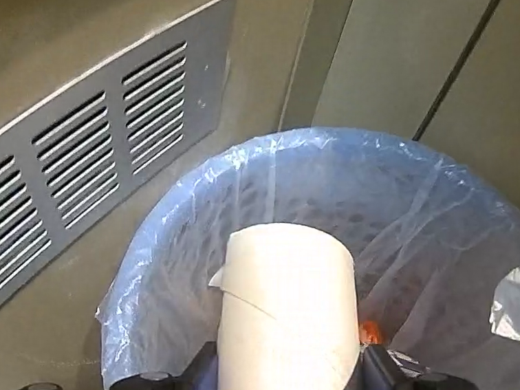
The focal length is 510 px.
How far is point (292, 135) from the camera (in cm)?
28.1
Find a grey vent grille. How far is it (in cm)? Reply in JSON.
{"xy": [1, 249], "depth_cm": 16.0}
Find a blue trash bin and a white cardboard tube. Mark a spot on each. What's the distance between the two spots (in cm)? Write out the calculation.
Blue trash bin: pixel (172, 235), depth ≈ 24.8 cm
White cardboard tube: pixel (286, 345), depth ≈ 13.4 cm
Offset across the image ≈ 6.4 cm
Depth offset = 24.8 - 13.4 = 11.4 cm
Straight-line distance = √(offset across the image² + depth offset²) = √(6.4² + 11.4²) = 13.1 cm
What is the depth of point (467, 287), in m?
0.313
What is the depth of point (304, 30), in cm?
24.7
